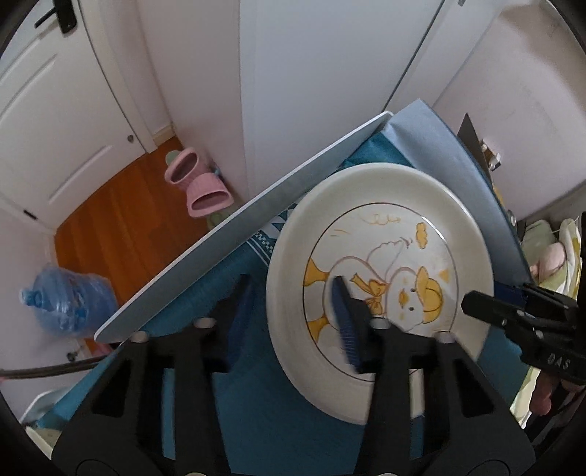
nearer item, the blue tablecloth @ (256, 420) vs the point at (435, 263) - The blue tablecloth @ (256, 420).
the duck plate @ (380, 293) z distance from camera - 134 mm.
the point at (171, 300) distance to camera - 126 mm.
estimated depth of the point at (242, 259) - 142 mm.
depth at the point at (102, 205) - 822 mm.
